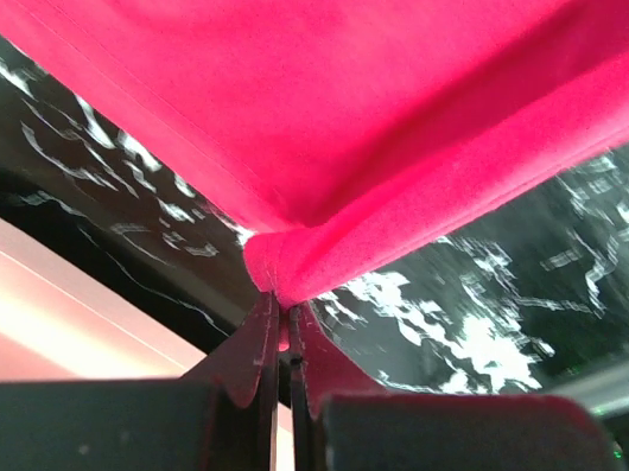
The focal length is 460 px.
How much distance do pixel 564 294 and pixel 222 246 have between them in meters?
0.162

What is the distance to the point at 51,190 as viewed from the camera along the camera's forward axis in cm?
20.0

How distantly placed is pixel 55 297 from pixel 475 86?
0.630ft

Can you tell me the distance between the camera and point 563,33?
0.478 feet

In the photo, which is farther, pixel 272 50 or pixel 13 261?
pixel 13 261

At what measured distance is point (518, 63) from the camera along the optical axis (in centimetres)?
15.2

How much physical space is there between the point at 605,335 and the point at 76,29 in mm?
270

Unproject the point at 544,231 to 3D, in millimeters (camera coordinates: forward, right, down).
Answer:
(198, 96, -1)

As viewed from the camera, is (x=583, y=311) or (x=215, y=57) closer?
(x=215, y=57)

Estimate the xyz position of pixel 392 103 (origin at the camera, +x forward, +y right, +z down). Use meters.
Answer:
(0.166, 0.027, -0.047)

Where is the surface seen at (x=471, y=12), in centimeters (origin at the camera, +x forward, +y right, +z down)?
(14.6, 4.8, -6.9)

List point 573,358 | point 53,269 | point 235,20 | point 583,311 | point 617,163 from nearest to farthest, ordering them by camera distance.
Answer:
point 235,20
point 617,163
point 53,269
point 583,311
point 573,358

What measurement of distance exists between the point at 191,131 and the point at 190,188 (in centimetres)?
2.8

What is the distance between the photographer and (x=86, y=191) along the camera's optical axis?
0.199 m

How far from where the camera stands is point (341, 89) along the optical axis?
6.42 inches

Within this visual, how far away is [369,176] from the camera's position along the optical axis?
0.584ft

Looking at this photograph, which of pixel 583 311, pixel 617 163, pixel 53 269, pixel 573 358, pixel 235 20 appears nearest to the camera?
pixel 235 20

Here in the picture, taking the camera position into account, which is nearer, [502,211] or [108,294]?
[502,211]

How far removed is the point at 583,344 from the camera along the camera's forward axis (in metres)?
0.243

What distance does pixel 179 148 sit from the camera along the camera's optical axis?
180mm

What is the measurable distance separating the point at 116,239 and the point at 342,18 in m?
0.142

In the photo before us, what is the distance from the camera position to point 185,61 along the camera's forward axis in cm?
15.9

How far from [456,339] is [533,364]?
0.048m
